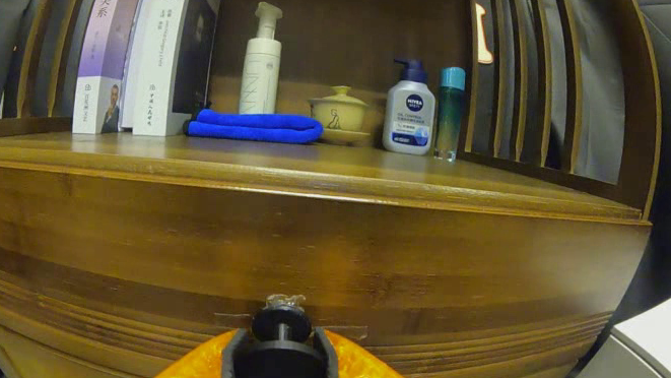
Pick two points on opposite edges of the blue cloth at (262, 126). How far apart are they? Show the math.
Real size ≈ 13.3 cm
Edge pixels: (189, 122), (322, 131)
Apparent size = √((322 − 189)² + (131 − 122)²) = 133 px
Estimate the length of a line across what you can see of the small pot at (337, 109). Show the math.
Real size ≈ 6.7 cm
Edge pixels: (310, 104), (366, 110)
Apparent size = √((366 − 310)² + (110 − 104)²) = 56 px
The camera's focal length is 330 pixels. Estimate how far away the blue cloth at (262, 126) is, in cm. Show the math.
Depth = focal length × real size ÷ apparent size = 330 × 13.3 ÷ 133 = 33.0 cm
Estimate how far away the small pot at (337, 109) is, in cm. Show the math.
Depth = focal length × real size ÷ apparent size = 330 × 6.7 ÷ 56 = 39.5 cm
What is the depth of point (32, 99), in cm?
24.0
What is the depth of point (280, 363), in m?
0.116
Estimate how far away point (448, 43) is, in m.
0.431
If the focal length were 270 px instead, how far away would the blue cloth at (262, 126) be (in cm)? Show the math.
Depth = focal length × real size ÷ apparent size = 270 × 13.3 ÷ 133 = 27.0 cm
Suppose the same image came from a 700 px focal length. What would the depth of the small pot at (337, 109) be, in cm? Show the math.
Depth = focal length × real size ÷ apparent size = 700 × 6.7 ÷ 56 = 83.8 cm
